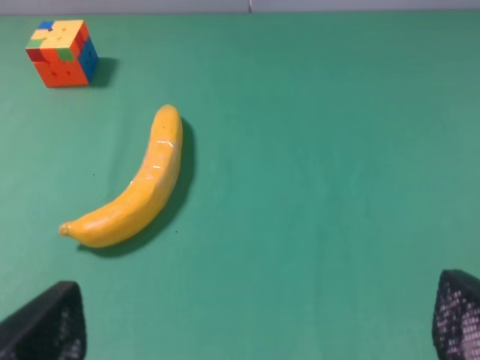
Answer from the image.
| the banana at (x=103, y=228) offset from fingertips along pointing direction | 25.8 centimeters. |
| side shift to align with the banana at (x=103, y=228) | Left 11.5 centimeters. |
